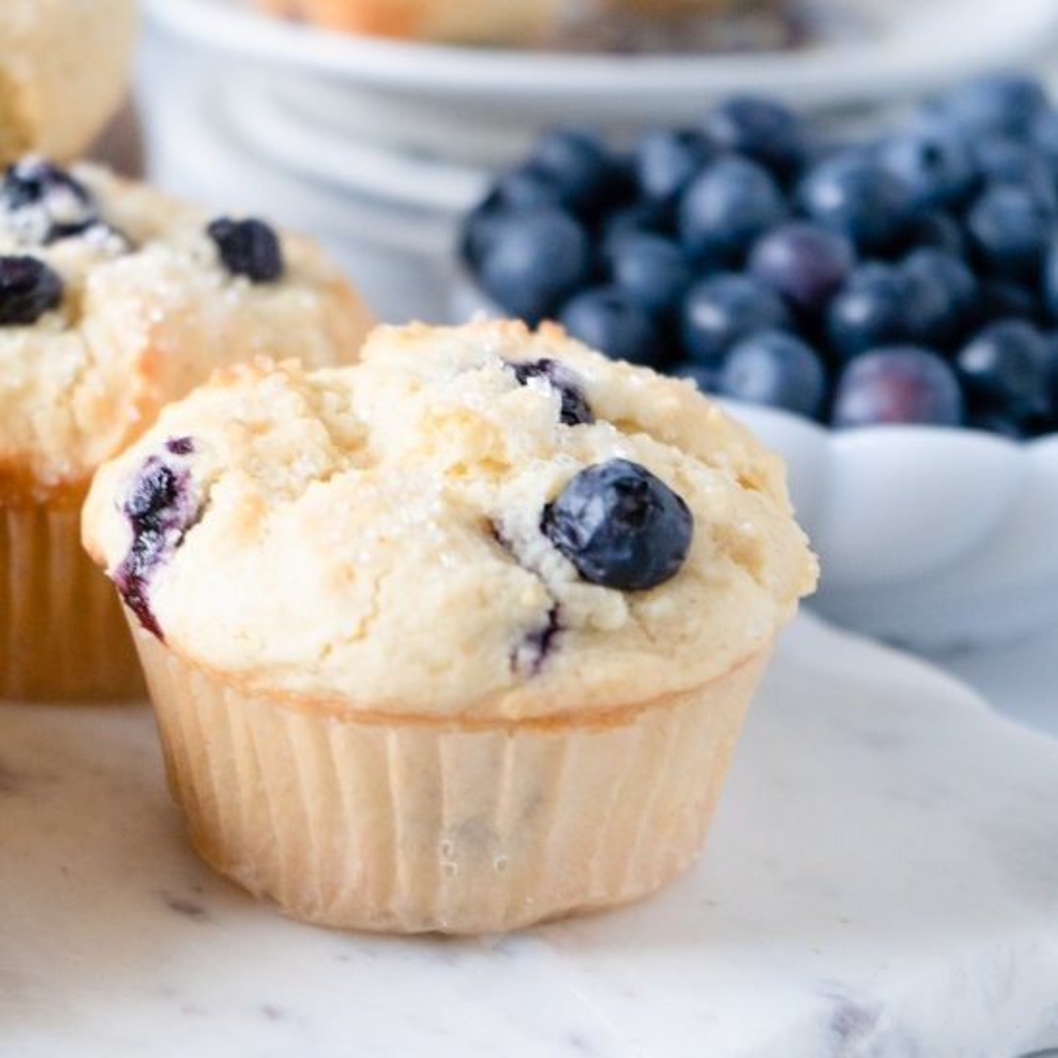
the cracked muffin crust located at (x=454, y=531) range from camera	276 millimeters
the paper muffin liner located at (x=443, y=803) z-depth	280 millimeters
d(point (x=633, y=695), the paper muffin liner located at (x=443, y=803))	24 millimeters
depth to point (x=1055, y=685)	368 millimeters
camera depth of point (x=493, y=868)	283 millimeters
point (x=1055, y=685) distance from the cracked muffin crust located at (x=454, y=531)	122 millimeters
3D dist point (x=599, y=831) to point (x=493, y=868)	12 millimeters
